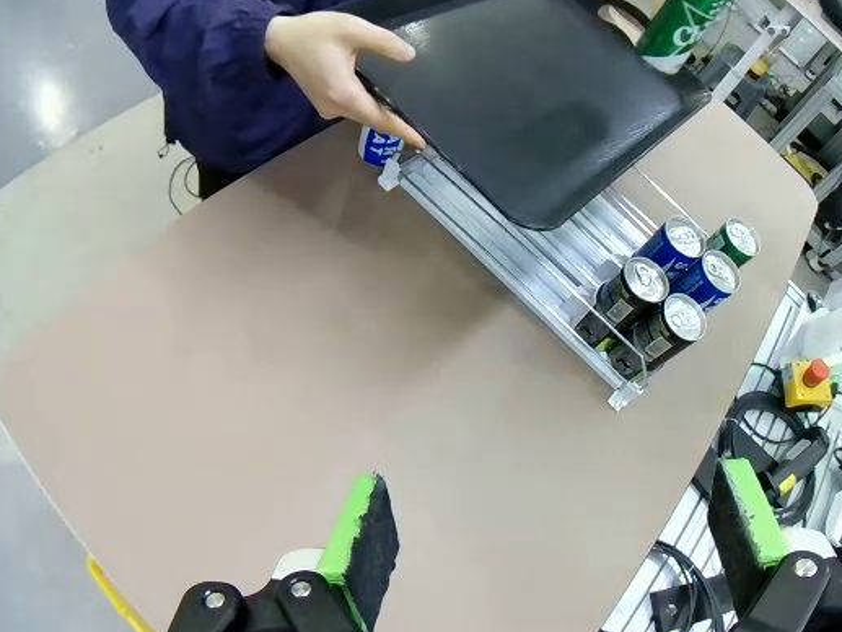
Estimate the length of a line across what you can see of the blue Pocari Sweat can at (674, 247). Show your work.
Physical span: about 5.3 cm
Edge pixels: (657, 230), (692, 266)
Span in pixels = sqrt((692 - 657)^2 + (266 - 230)^2) = 50 px
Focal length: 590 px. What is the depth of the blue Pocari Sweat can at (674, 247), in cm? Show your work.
Depth = focal length * physical span / span in pixels = 590 * 5.3 / 50 = 62.5 cm
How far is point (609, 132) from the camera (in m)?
0.577
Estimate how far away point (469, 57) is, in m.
0.549
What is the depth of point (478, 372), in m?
0.599
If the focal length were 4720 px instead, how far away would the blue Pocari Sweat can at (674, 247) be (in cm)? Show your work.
Depth = focal length * physical span / span in pixels = 4720 * 5.3 / 50 = 500.3 cm
